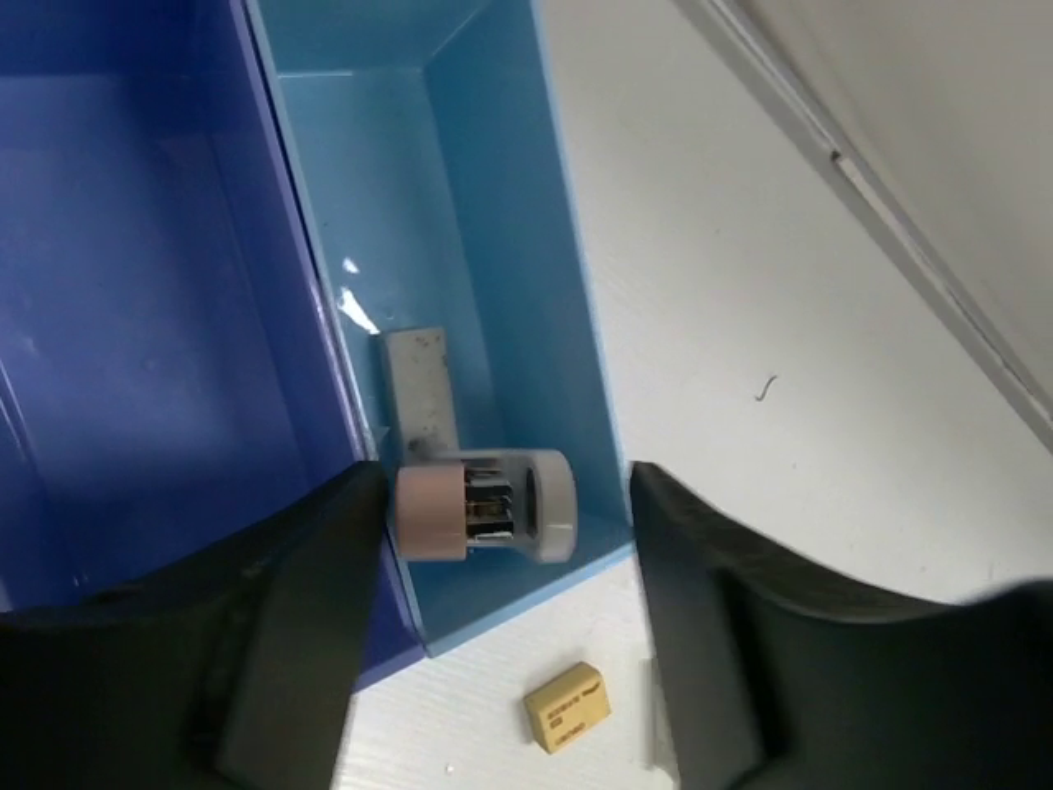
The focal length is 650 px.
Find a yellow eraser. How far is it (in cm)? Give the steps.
Location: (568, 706)
Endpoints: (532, 729), (603, 685)
Size in the image = √((603 - 532)² + (729 - 685)²) = 84 px
Real size ≈ 3.5 cm
Depth = focal length · real size / size in the image = 650 · 3.5 / 84 = 27.1 cm
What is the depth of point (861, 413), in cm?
37.7
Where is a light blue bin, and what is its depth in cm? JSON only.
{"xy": [412, 102], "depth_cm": 22.3}
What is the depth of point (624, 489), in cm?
19.4
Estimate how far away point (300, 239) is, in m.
0.14
